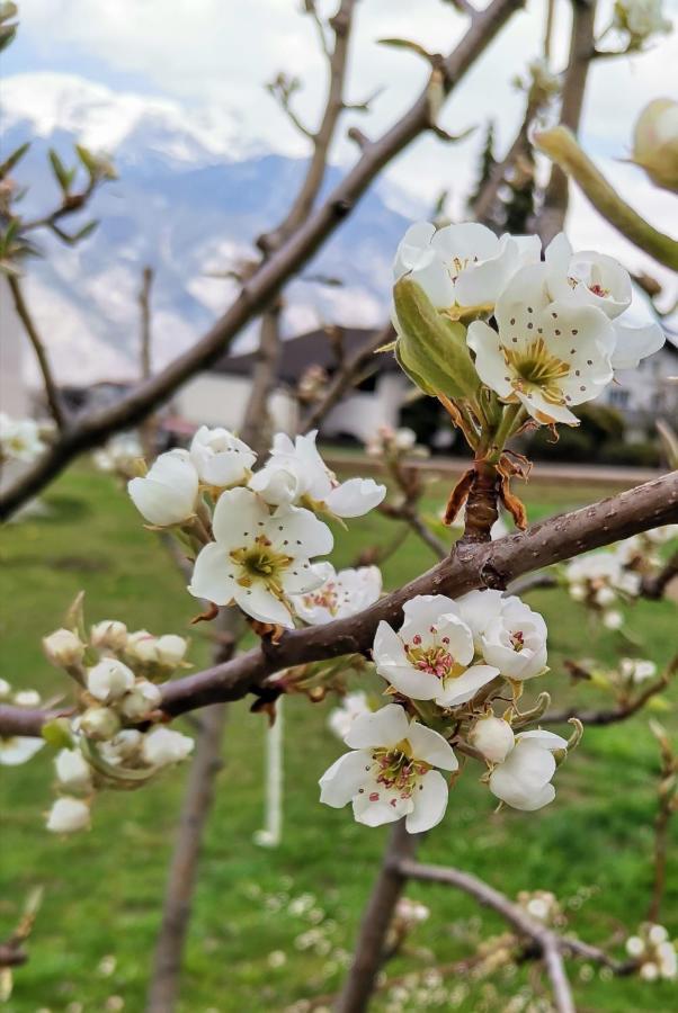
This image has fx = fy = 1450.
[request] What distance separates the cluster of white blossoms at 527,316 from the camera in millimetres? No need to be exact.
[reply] Its depth is about 380 millimetres.
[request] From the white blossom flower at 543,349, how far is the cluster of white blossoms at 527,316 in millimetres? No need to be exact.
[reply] Estimated: 10 millimetres.
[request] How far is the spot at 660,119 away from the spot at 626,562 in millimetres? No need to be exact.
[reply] The distance is about 138 millimetres.
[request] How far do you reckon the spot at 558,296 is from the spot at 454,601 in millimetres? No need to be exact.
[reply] The distance is about 85 millimetres.
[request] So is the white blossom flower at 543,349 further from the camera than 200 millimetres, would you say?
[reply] Yes.
